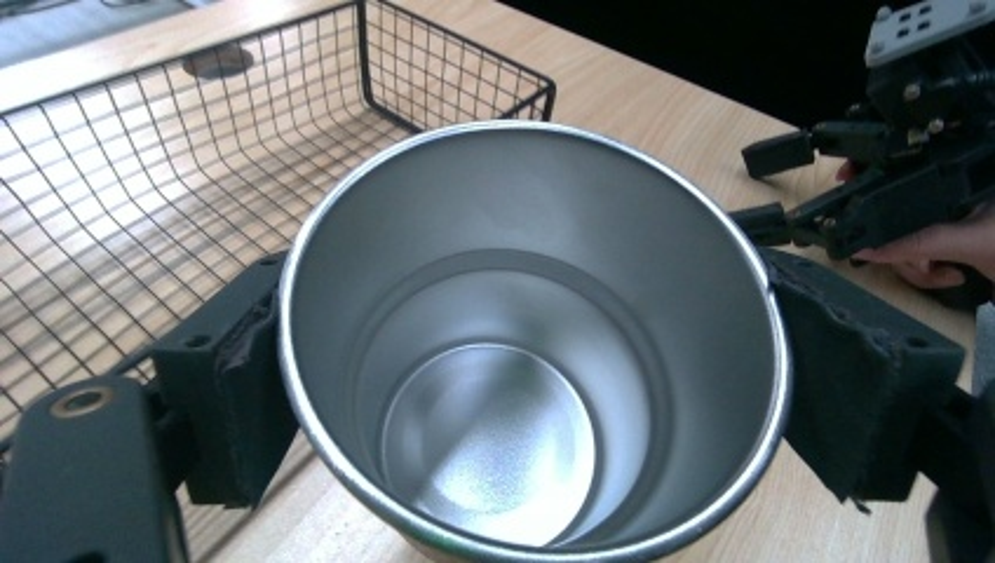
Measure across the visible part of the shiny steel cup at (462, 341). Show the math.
True span ≈ 7.3 cm
Edges: (282, 341), (784, 341)
Span in pixels = 784 - 282 = 502 px
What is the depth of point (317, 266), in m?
0.082
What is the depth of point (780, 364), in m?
0.074
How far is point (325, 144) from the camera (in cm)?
33.0
